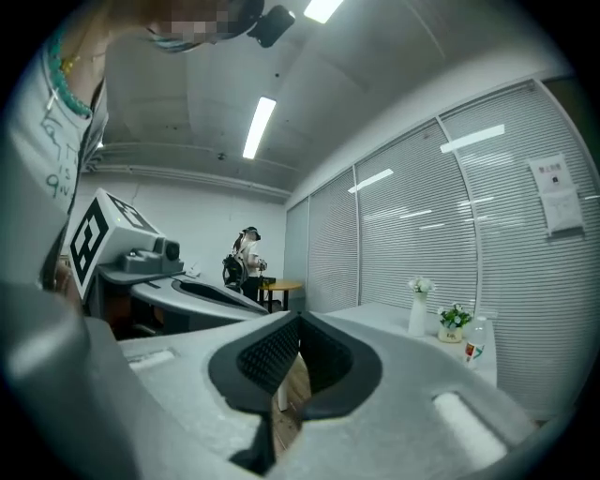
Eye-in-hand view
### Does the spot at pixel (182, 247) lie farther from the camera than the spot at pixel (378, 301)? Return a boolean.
true

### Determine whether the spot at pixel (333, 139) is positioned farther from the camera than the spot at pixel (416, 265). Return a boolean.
true

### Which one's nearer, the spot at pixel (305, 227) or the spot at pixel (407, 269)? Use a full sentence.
Of the spot at pixel (305, 227) and the spot at pixel (407, 269), the lower depth value goes to the spot at pixel (407, 269).

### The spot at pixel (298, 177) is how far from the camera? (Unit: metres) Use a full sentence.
The picture puts the spot at pixel (298, 177) at a depth of 3.23 metres.

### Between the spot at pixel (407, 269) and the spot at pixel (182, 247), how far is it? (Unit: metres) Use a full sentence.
The vector from the spot at pixel (182, 247) to the spot at pixel (407, 269) has a length of 3.93 metres.

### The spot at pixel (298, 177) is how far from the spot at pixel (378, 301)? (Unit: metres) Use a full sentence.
From the spot at pixel (378, 301) to the spot at pixel (298, 177) it is 3.03 metres.

